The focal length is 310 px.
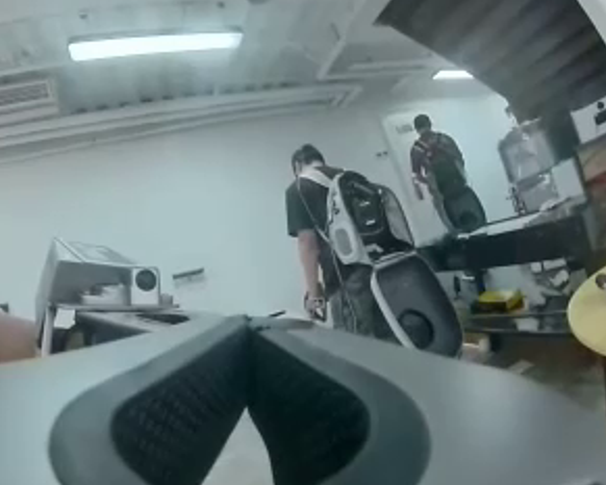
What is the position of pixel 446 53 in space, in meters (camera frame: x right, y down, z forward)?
(1.395, -1.654, 2.510)

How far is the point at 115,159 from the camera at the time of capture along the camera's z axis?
2.552m

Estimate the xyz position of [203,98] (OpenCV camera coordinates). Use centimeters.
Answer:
(-87.1, -125.9, 249.5)

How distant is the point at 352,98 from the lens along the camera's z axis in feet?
11.930

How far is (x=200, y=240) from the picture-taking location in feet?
9.182

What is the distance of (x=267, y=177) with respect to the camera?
3.108m

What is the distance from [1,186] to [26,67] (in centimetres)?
130.5

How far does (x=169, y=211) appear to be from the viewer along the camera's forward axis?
2714 mm

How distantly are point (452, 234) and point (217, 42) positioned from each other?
1.807 m

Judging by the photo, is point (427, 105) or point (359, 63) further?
point (427, 105)

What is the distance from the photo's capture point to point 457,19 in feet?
7.106

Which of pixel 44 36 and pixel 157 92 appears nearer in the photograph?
pixel 44 36

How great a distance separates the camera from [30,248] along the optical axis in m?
2.195

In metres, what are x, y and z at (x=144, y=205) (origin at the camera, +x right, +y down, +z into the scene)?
(-1.428, -0.300, 2.628)

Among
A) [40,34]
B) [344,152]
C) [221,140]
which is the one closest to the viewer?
[40,34]

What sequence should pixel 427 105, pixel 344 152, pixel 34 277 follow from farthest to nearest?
1. pixel 427 105
2. pixel 344 152
3. pixel 34 277

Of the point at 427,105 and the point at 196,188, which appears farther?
the point at 427,105

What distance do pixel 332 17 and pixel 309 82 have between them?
853mm

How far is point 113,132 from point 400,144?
3302 millimetres

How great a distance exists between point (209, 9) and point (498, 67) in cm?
265.7

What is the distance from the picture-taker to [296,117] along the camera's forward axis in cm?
331.7

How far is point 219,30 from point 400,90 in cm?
306.0

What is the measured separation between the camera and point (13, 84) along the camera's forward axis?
1.564m
